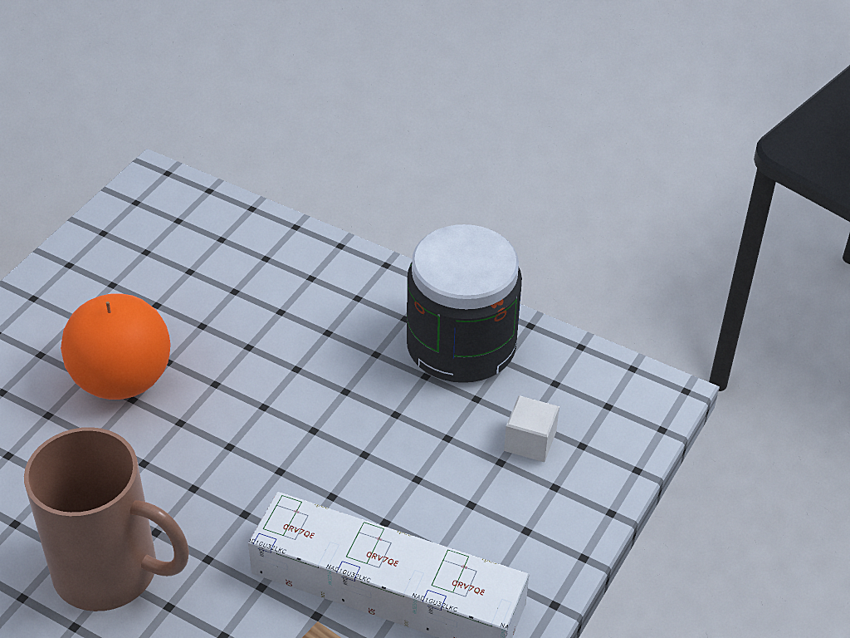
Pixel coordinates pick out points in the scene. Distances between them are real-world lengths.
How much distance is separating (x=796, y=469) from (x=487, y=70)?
1.031 metres

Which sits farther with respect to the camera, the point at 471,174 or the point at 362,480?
the point at 471,174

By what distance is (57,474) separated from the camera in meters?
1.050

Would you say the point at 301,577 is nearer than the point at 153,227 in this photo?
Yes

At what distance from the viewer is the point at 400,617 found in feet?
3.453

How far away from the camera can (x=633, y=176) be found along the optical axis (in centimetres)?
265.4

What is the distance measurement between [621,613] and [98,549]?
3.797 feet

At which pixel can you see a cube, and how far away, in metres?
(531, 429), 1.141 metres

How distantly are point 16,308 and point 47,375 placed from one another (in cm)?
8.3

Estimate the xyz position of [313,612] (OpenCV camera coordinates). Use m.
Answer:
(-0.078, 0.205, 1.065)

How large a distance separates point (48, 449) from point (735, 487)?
136.3 centimetres

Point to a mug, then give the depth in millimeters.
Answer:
(103, 537), 1007 millimeters

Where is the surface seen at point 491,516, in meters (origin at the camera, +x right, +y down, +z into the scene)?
(0.049, 0.145, 1.125)

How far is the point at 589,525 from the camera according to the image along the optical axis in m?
1.121

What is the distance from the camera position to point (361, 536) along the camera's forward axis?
41.87 inches

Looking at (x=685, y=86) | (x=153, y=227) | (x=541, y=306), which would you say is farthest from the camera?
(x=685, y=86)

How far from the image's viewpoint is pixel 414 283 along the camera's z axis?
1174mm

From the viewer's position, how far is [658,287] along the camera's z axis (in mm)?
2465

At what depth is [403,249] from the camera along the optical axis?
8.261 ft
